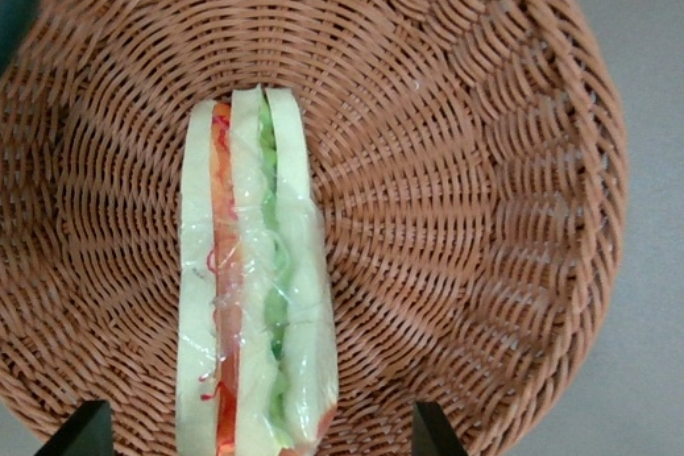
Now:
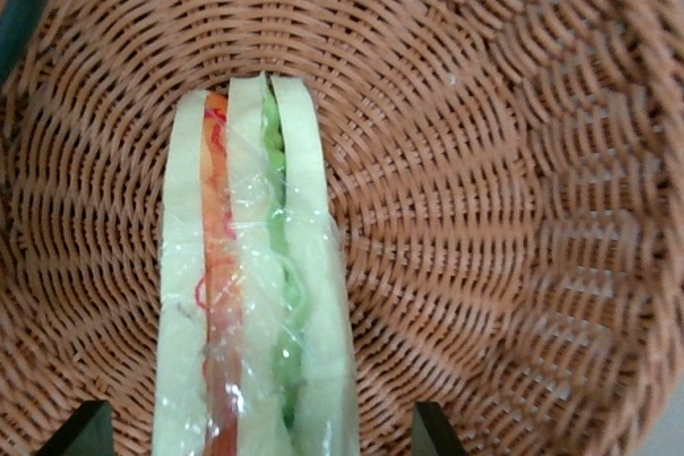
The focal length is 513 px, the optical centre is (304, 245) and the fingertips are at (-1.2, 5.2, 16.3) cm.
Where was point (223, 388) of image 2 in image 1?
[228, 328]
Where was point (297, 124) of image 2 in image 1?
[286, 127]
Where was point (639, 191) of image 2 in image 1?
[565, 176]
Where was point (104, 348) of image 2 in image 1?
[135, 315]
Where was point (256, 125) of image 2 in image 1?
[253, 129]
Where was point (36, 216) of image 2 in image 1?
[77, 206]
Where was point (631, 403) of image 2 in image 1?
[561, 348]
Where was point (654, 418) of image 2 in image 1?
[579, 360]
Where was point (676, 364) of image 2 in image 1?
[596, 316]
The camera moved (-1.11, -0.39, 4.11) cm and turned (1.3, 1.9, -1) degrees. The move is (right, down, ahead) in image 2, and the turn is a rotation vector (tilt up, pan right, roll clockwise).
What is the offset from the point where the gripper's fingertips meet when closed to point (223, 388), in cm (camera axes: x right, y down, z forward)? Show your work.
Match in image 1: (228, 328)
Lens distortion: small
Corrected for the turn = (228, 328) rotated by (-1.3, -1.9, 1) degrees = (209, 339)
Disparity in y = 339 - 388 = -49 px
Pixels from centre = 339 - 245 = 94 px
Depth = (focal length * move down - pixels from centre * move ahead) / disparity = (513 * (-0.39) - 94 * 4.11) / (-49) = (-200.07 - 386.34) / (-49) = -586.41 / (-49) = 12.0 cm
Right of the camera = (x - centre x) * depth / focal length = (223 - 304) * 12.0 / 513 = -1.9 cm
Down from the camera = (y - centre y) * depth / focal length = (388 - 245) * 12.0 / 513 = 3.3 cm
Offset = (right, down, depth) - fingertips = (-1.9, 3.3, 12.0) - (-1.2, 5.2, 16.3) = (-0.7, -1.9, -4.3) cm
If I closed now, would that point be between the fingertips? no
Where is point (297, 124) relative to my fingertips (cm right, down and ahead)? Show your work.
Match in image 1: (286, 127)
Lens distortion: small
Corrected for the turn = (286, 127) rotated by (-1.3, -1.9, 1) degrees = (271, 139)
Disparity in x = 271 - 297 = -26 px
Pixels from centre = 271 - 304 = -33 px
Depth = (focal length * move right - pixels from centre * move ahead) / disparity = (513 * (-1.11) - (-33) * 4.11) / (-26) = (-569.43 - (-135.63)) / (-26) = -433.8 / (-26) = 16.7 cm
Right of the camera = (x - centre x) * depth / focal length = (297 - 304) * 16.7 / 513 = -0.2 cm
Down from the camera = (y - centre y) * depth / focal length = (124 - 245) * 16.7 / 513 = -3.9 cm
Offset = (right, down, depth) - fingertips = (-0.2, -3.9, 16.7) - (-1.2, 5.2, 16.3) = (1.0, -9.1, 0.4) cm
If I closed now, would that point be between the fingertips? no
